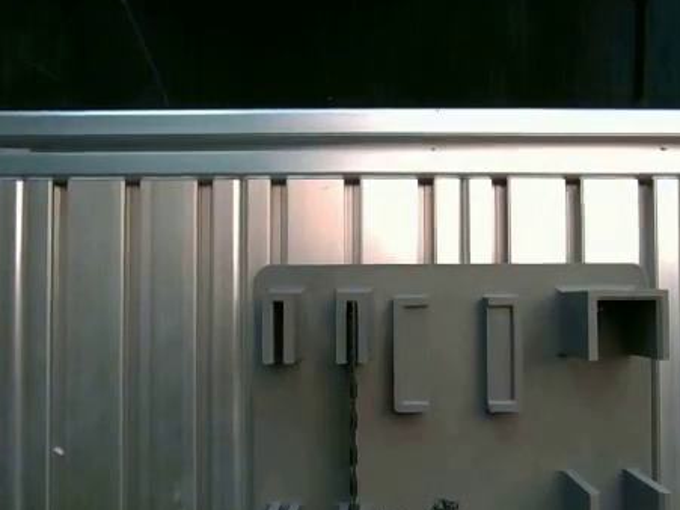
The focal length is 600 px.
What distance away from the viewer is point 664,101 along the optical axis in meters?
1.060

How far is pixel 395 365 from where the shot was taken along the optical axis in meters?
0.299

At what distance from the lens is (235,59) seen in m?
1.108

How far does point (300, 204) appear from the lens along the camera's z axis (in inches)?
12.79

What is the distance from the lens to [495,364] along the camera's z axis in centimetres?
29.8

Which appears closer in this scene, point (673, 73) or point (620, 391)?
point (620, 391)

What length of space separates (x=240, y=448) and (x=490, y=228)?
17.8 centimetres

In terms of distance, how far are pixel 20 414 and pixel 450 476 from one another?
0.758 ft

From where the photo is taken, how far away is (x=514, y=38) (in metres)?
1.085

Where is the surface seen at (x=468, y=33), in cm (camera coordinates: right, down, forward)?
(23.3, -40.0, 109.0)

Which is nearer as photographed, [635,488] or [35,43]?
[635,488]

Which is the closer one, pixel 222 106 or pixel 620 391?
pixel 620 391

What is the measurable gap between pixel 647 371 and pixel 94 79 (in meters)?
1.087

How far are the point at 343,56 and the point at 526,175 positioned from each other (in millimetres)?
844

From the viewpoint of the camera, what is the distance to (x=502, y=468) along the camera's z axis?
0.302 metres

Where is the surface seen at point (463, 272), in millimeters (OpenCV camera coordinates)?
(65, 9, 311)

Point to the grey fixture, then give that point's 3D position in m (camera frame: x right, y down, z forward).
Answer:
(525, 459), at (0.097, 0.107, 0.302)

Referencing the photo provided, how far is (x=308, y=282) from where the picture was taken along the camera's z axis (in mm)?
316
